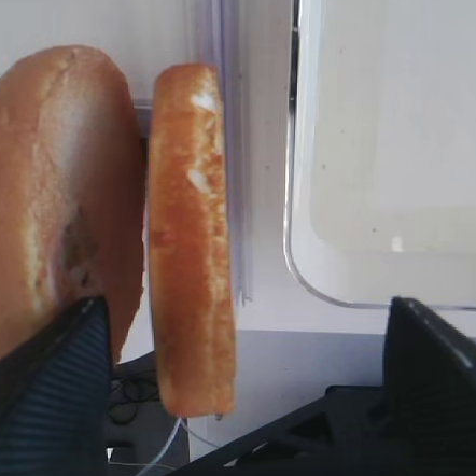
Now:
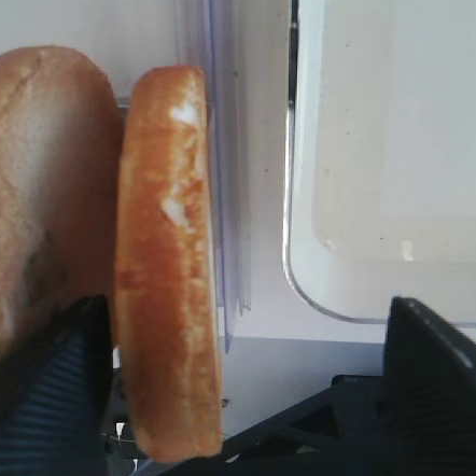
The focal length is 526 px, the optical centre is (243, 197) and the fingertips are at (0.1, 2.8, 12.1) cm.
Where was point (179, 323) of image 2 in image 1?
[204, 275]
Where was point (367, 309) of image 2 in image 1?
[363, 295]
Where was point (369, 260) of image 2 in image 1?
[364, 251]
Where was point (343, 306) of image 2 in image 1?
[341, 292]
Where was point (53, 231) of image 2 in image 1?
[84, 207]
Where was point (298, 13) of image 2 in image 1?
[299, 18]
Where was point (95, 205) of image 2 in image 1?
[116, 191]
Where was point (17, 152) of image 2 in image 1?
[57, 134]
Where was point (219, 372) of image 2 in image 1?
[236, 323]
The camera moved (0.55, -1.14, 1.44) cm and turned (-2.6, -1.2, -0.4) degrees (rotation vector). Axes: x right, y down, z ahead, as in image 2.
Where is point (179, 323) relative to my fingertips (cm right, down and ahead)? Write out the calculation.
Match in image 1: (204, 275)
Lens distortion: small
With the camera's turn undone = (204, 275) rotated by (2.6, 1.2, 0.4) degrees = (215, 250)
Parallax in y = 250 - 323 = -73 px
Pixels from centre = 250 - 197 = 53 px
Depth = (focal length * move down - pixels from centre * move ahead) / parallax = (526 * (-1.14) - 53 * 1.44) / (-73) = (-599.64 - 76.32) / (-73) = -675.96 / (-73) = 9.3 cm
Right of the camera = (x - centre x) * depth / focal length = (179 - 243) * 9.3 / 526 = -1.1 cm
Down from the camera = (y - centre y) * depth / focal length = (323 - 197) * 9.3 / 526 = 2.2 cm
From the fingertips = (right, down, depth) - fingertips = (-1.1, 2.2, 9.3) - (0.1, 2.8, 12.1) = (-1.2, -0.6, -2.8) cm
Between the fingers? maybe
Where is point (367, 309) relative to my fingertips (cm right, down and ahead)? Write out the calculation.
Match in image 1: (363, 295)
Lens distortion: small
With the camera's turn undone = (363, 295) rotated by (2.6, 1.2, 0.4) degrees = (373, 272)
Parallax in y = 272 - 309 = -37 px
Pixels from centre = 272 - 197 = 75 px
Depth = (focal length * move down - pixels from centre * move ahead) / parallax = (526 * (-1.14) - 75 * 1.44) / (-37) = (-599.64 - 108) / (-37) = -707.64 / (-37) = 19.1 cm
Right of the camera = (x - centre x) * depth / focal length = (367 - 243) * 19.1 / 526 = 4.5 cm
Down from the camera = (y - centre y) * depth / focal length = (309 - 197) * 19.1 / 526 = 4.1 cm
From the fingertips = (right, down, depth) - fingertips = (4.5, 4.1, 19.1) - (0.1, 2.8, 12.1) = (4.4, 1.3, 7.0) cm
Between the fingers? no
